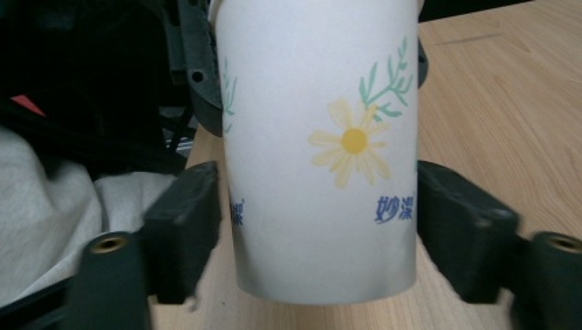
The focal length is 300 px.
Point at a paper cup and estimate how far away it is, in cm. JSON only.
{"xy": [317, 58], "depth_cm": 6.9}
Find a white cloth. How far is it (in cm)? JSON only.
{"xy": [59, 208], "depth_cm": 24.4}
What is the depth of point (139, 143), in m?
0.325
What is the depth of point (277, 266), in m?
0.079
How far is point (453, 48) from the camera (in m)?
0.375
